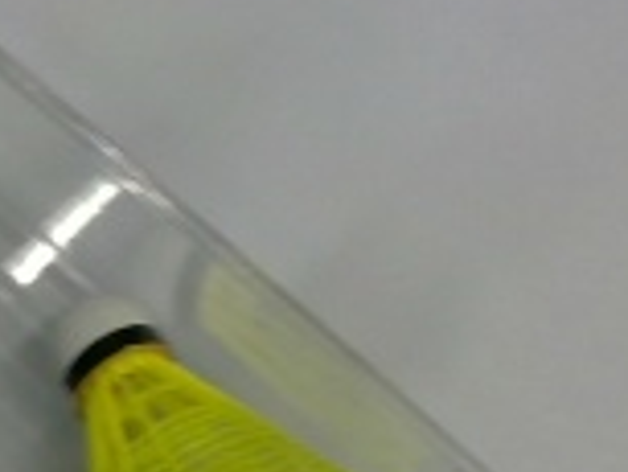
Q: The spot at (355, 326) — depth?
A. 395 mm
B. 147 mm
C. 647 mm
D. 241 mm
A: D
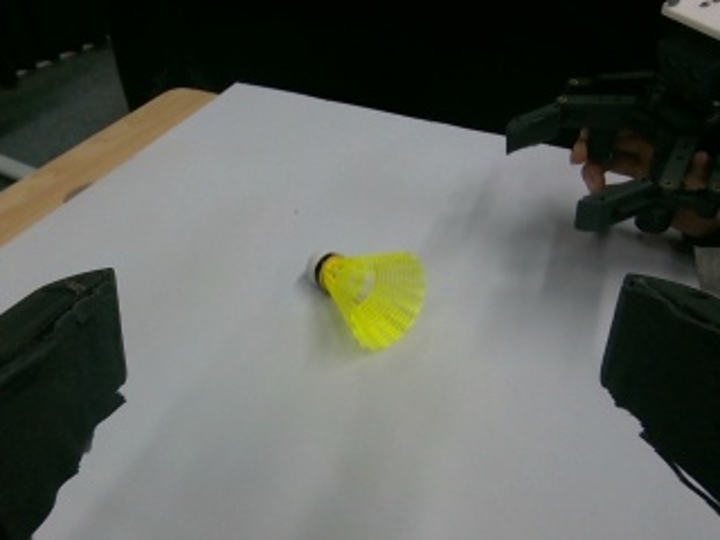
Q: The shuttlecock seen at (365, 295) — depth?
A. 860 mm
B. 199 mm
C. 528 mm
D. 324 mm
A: D
